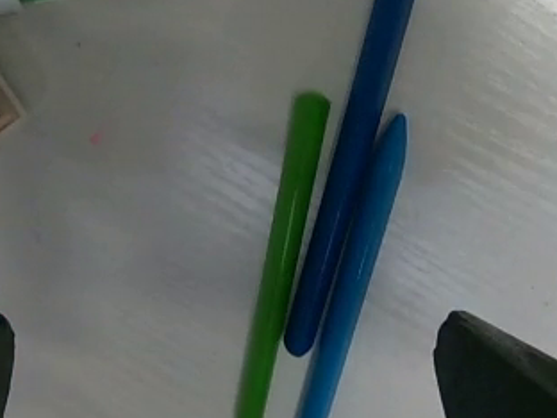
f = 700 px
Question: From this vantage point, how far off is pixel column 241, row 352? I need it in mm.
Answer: 204

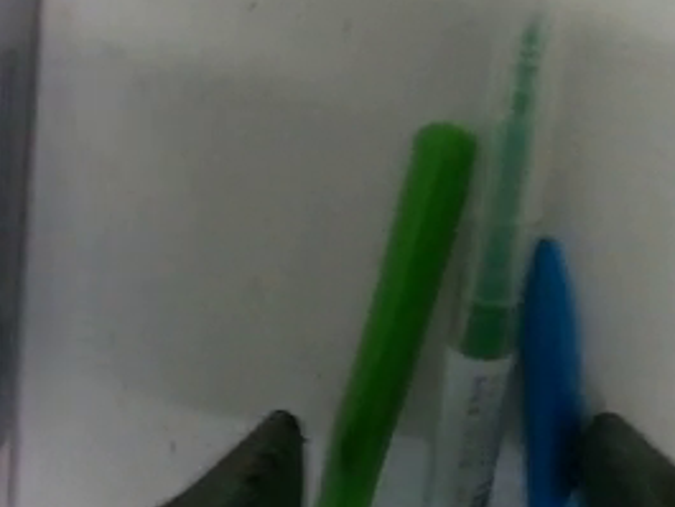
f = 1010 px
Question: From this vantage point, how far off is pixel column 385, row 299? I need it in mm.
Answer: 141

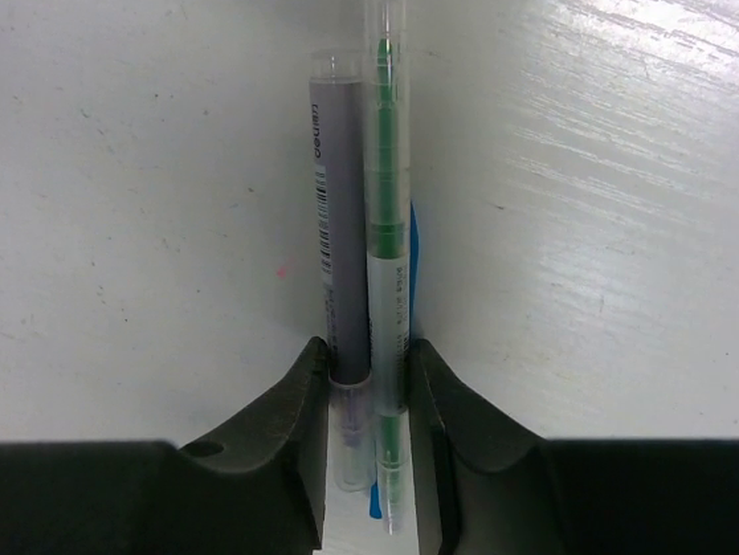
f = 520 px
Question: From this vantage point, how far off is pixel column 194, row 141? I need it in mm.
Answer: 127

